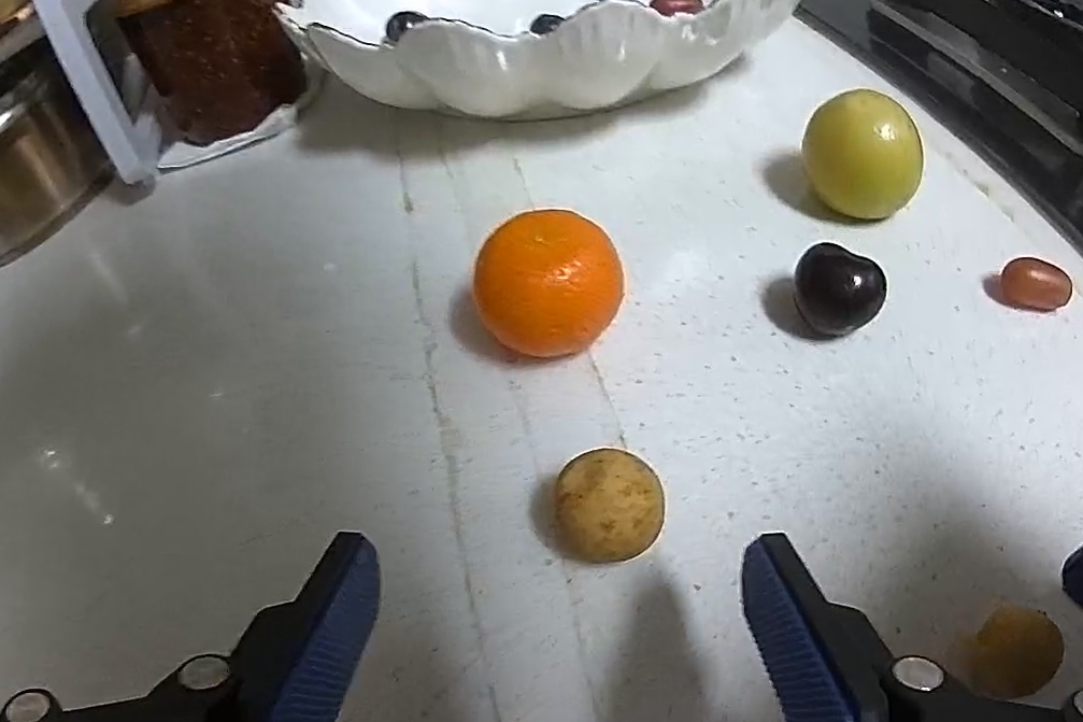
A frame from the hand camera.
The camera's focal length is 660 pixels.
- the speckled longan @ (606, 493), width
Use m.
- Best guess: 0.025 m.
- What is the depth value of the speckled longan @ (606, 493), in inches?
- Looks like 5.7 in.
